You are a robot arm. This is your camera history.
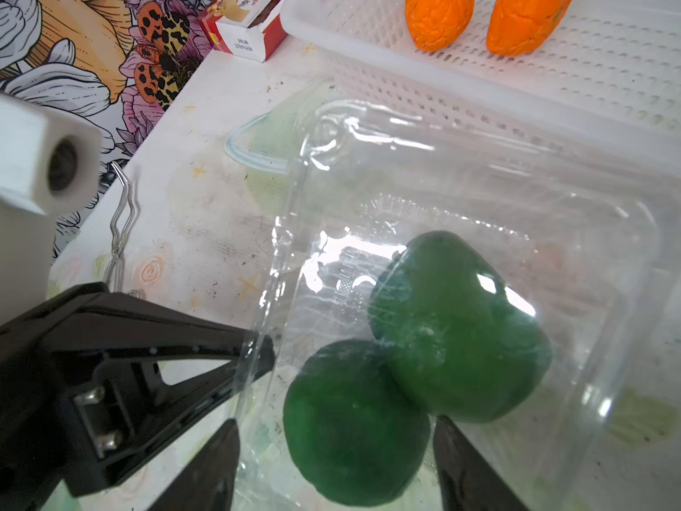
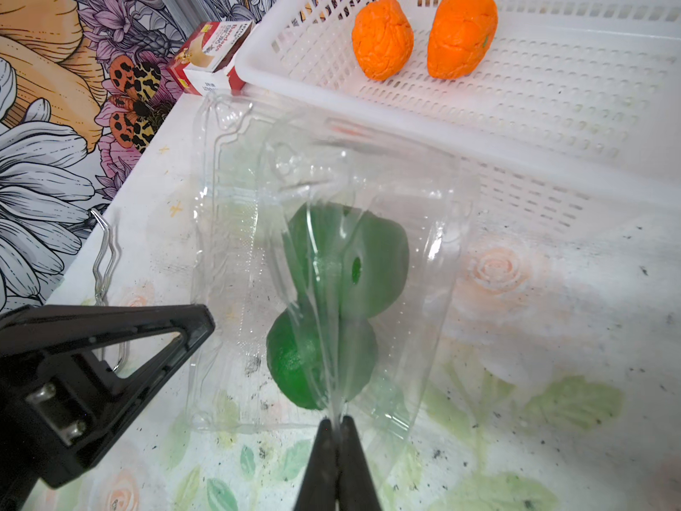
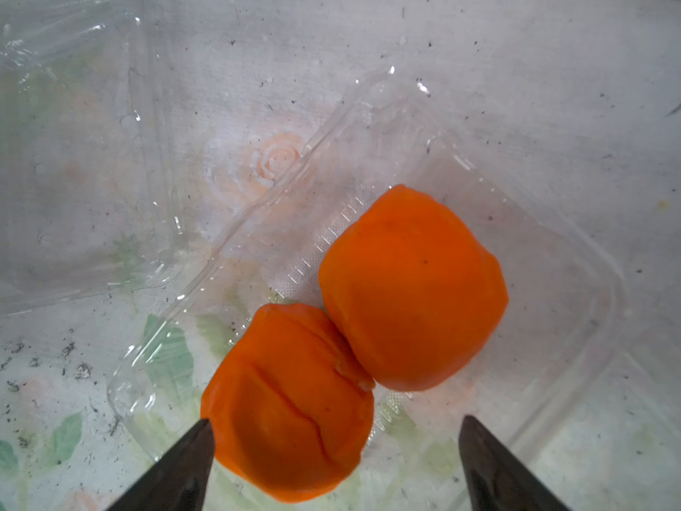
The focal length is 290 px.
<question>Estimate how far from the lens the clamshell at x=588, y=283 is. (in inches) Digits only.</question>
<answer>6.3</answer>
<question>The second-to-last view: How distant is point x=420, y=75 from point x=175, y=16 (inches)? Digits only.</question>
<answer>19.5</answer>
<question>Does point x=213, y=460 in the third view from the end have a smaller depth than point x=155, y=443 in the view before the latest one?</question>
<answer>yes</answer>
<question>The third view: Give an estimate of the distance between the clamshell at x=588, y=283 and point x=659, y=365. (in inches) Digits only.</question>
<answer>2.1</answer>
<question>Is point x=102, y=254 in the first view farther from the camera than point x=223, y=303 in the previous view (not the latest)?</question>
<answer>yes</answer>
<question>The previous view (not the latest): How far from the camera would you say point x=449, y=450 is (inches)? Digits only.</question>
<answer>7.4</answer>
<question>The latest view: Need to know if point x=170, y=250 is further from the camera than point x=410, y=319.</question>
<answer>yes</answer>
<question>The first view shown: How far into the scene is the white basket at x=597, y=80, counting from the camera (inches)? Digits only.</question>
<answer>9.9</answer>
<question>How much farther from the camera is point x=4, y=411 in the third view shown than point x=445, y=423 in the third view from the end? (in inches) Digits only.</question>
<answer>3.3</answer>
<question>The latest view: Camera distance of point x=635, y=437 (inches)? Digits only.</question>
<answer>6.0</answer>
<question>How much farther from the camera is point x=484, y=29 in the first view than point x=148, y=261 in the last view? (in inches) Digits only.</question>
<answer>5.4</answer>
